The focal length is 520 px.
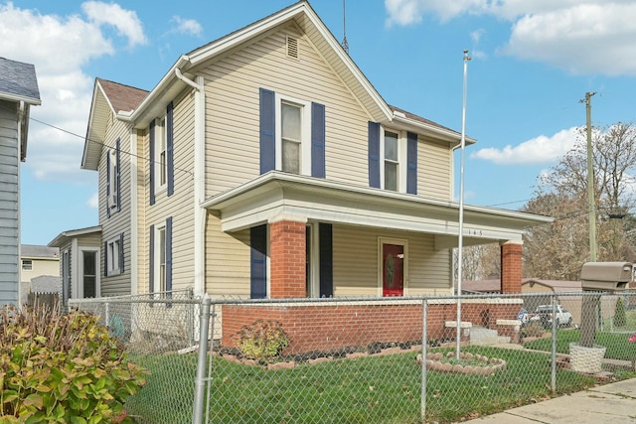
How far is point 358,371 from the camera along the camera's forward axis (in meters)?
6.86

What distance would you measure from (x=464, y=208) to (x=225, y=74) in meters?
6.29

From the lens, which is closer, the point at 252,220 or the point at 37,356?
the point at 37,356

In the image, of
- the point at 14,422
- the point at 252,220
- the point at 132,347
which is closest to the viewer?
the point at 14,422

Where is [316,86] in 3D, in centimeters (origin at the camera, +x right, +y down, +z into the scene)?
(-4, -317, 1319)

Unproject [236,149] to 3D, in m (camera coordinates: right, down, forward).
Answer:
(-1.84, -1.40, 11.68)

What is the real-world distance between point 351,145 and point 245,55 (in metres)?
3.54

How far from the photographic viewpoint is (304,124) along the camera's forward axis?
41.9 ft

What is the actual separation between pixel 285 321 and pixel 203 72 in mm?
5772

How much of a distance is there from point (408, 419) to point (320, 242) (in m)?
7.24

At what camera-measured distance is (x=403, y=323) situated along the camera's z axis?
1115cm

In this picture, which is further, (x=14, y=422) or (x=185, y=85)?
(x=185, y=85)

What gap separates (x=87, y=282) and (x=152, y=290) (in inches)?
210

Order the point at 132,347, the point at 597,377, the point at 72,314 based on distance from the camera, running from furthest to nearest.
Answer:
1. the point at 597,377
2. the point at 132,347
3. the point at 72,314

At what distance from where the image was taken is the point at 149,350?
5.73 metres

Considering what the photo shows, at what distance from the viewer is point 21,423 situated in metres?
3.62

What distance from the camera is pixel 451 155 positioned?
16016 mm

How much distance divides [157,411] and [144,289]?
9608 mm

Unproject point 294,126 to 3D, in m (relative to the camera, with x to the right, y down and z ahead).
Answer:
(-0.57, -2.09, 12.77)

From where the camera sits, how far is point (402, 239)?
14430mm

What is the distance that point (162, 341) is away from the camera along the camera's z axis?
5.61 meters

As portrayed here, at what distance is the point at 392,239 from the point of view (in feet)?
46.5

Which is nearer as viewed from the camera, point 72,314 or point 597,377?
point 72,314
